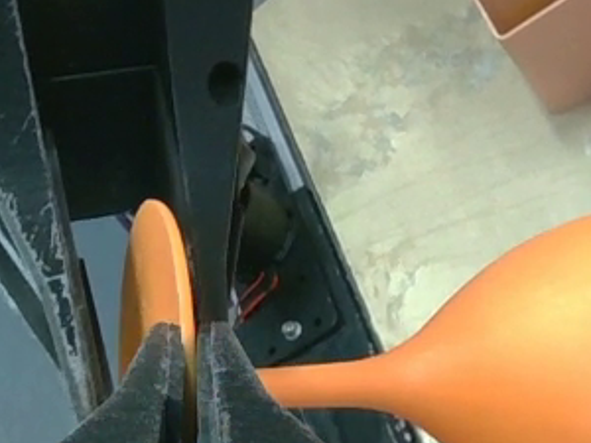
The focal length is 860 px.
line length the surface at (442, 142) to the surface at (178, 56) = 454 mm
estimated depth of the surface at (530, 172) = 567 mm
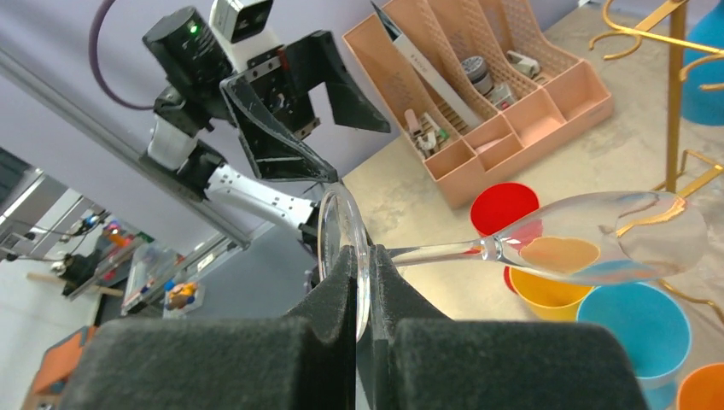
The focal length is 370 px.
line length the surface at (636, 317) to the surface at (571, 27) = 745 mm
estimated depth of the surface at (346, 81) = 389 mm
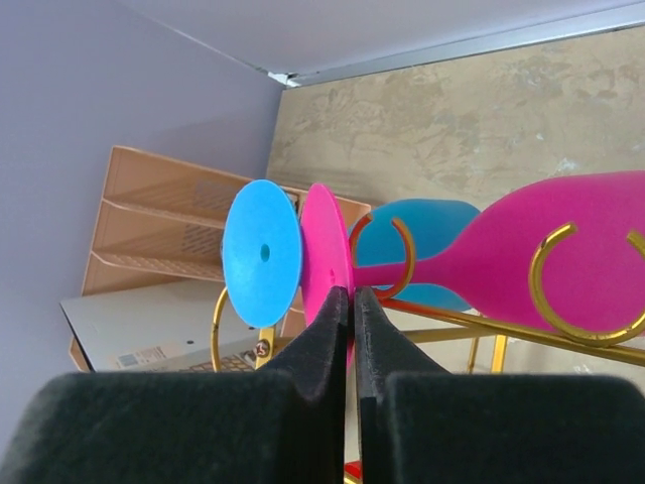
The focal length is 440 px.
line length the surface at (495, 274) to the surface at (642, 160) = 352 mm
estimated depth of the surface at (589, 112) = 431 mm
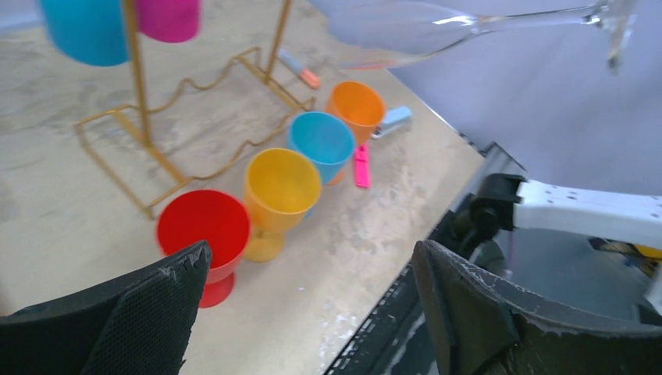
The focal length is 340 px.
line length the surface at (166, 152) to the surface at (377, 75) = 499 mm
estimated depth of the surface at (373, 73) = 787 mm
